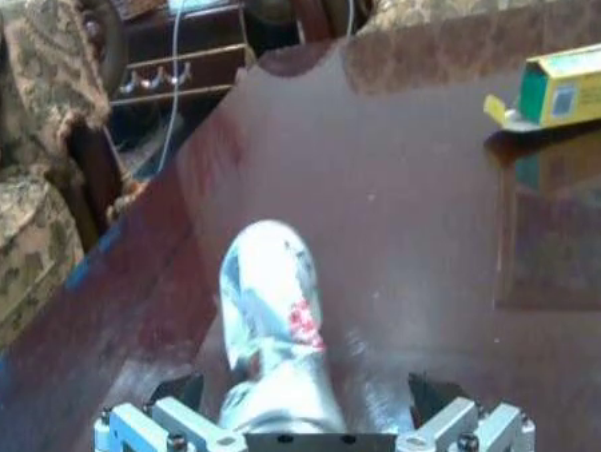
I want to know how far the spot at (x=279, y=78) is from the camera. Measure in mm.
Close to 684 mm.
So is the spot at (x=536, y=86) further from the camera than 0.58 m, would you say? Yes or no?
no
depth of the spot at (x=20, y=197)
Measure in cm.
It's 74.2 cm away.
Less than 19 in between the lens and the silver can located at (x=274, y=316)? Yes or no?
yes
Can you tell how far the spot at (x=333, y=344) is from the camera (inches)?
10.3 in or so.
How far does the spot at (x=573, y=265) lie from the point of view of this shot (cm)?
26.7 cm from the camera.
